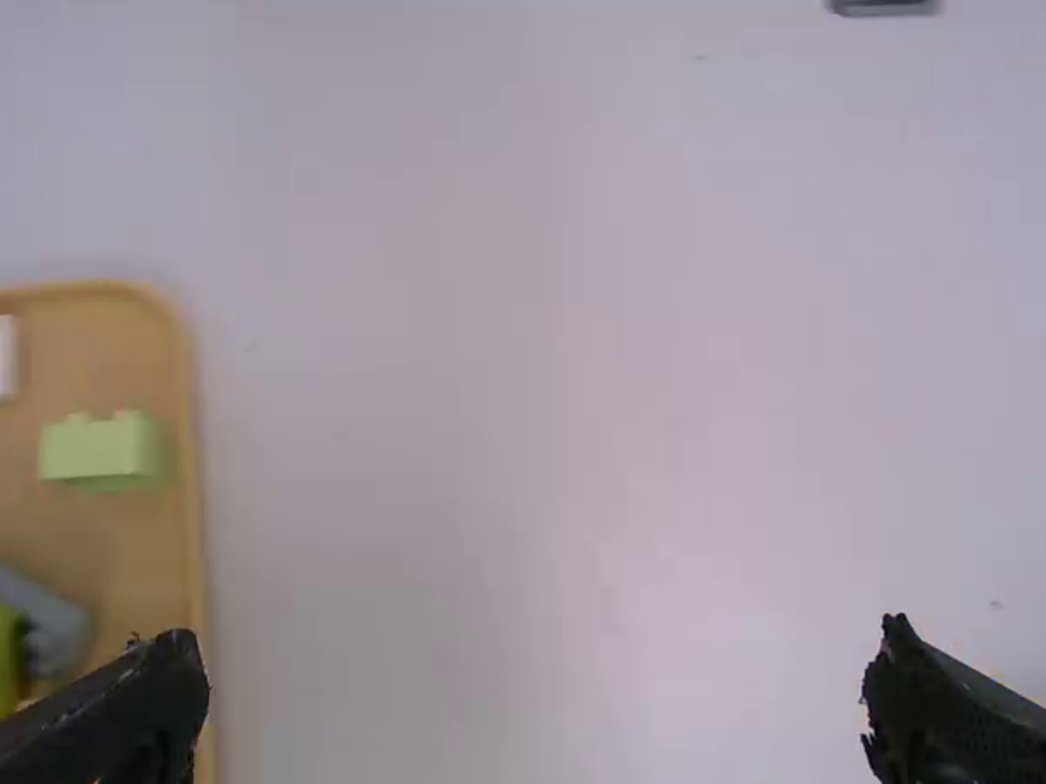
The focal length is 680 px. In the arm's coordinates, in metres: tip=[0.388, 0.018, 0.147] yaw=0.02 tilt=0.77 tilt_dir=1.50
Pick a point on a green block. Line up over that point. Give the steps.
Green block: at (107, 457)
Spot straight below the gripper: (496, 653)
Offset right in the picture: about -0.138 m
Offset up in the picture: about 0.067 m
Picture right, in the arm's axes = (cos(yaw), sin(yaw)) = (cos(0.02), sin(0.02)) = (1.000, 0.020)
Picture up, in the arm's axes = (-sin(yaw), cos(yaw)) = (-0.020, 1.000)
Move = offset right * picture right + offset up * picture up = -0.138 * (1.000, 0.020) + 0.067 * (-0.020, 1.000) = (-0.139, 0.064) m
Target = tip + move = (0.388, 0.018) + (-0.139, 0.064) = (0.249, 0.082) m
Distance to move = sqrt((-0.139)^2 + 0.064^2) = 0.153 m
Lined up before the move (within 0.02 m)? 0.153 >= 0.02, so no
